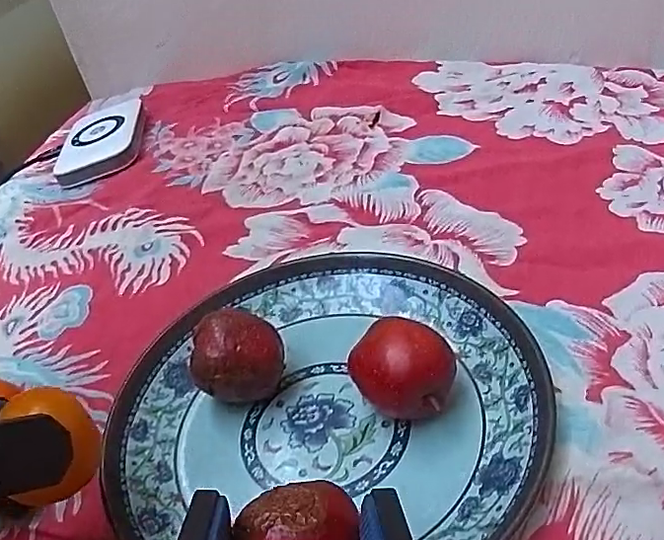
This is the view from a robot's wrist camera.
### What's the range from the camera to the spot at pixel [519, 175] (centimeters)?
29.5

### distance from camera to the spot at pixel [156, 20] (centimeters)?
44.7

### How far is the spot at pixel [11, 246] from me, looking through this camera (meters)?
0.344

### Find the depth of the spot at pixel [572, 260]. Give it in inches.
9.5

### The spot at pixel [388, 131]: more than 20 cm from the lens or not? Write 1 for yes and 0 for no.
1

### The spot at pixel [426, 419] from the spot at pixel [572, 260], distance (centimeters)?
10.2

